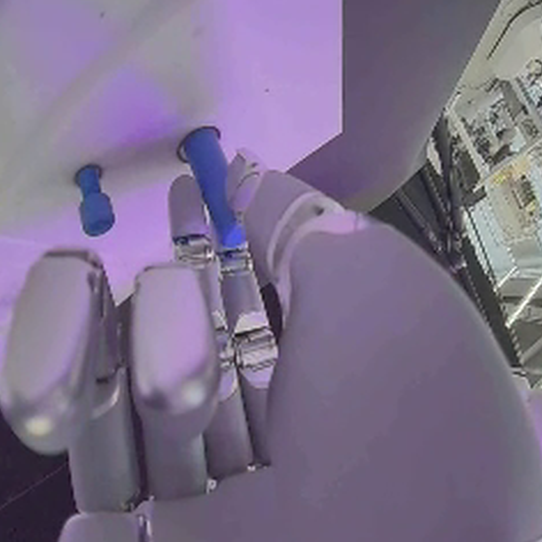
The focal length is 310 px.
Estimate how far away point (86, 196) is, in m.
0.099
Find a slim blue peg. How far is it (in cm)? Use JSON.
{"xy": [212, 184], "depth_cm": 12.8}
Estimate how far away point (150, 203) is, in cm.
15.4
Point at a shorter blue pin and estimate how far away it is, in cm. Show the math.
Location: (95, 200)
Endpoints: (84, 167), (102, 236)
Apparent span = sqrt((102 - 84)**2 + (236 - 167)**2) = 71 px
Physical span ~ 2.4 cm
Depth = focal length * physical span / apparent span = 310 * 2.4 / 71 = 10.5 cm
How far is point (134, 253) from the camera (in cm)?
19.0
